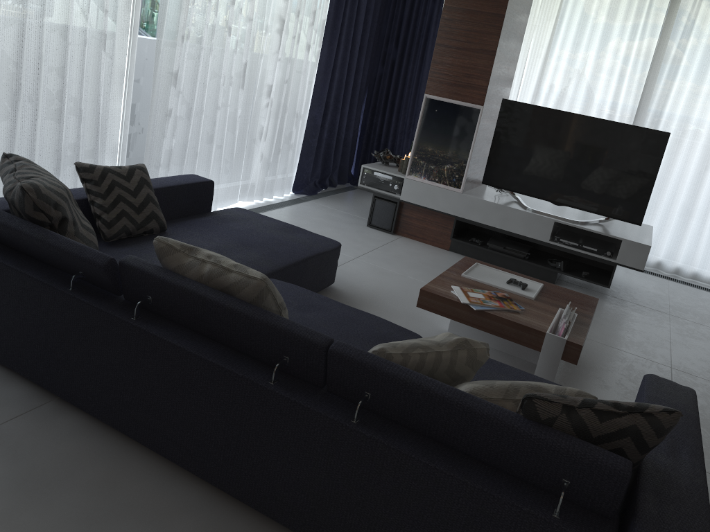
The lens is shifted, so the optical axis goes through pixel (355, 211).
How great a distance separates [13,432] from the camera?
6.66 feet

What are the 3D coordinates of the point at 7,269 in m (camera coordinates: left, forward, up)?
(1.26, 2.23, -0.21)

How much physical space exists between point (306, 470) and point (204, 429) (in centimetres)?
37

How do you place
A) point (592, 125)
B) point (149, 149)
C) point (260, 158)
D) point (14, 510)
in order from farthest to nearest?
point (260, 158), point (592, 125), point (149, 149), point (14, 510)

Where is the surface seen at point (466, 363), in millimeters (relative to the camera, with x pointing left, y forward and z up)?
(-335, 1834, -455)

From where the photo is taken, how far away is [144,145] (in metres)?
4.32

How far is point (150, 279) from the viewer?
6.58ft

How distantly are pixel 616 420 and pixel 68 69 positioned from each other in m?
3.26

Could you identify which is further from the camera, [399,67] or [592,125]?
[399,67]

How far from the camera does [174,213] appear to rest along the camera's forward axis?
355 cm

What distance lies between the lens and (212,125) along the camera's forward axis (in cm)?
455

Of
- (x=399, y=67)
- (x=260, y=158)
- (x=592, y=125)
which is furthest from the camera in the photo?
(x=399, y=67)

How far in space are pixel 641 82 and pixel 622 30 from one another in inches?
19.7

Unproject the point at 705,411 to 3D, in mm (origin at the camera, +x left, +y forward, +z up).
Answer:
(-1787, 3122, -1023)

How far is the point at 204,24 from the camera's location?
4.16 meters

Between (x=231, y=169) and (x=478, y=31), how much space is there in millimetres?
2203

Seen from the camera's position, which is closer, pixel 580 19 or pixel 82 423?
pixel 82 423

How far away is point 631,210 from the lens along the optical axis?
454 centimetres

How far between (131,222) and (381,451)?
1.88m

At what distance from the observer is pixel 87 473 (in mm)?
1914

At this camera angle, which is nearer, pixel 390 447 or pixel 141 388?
pixel 390 447

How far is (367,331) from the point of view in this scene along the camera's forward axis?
8.36 ft

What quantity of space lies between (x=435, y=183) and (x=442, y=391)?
347 centimetres
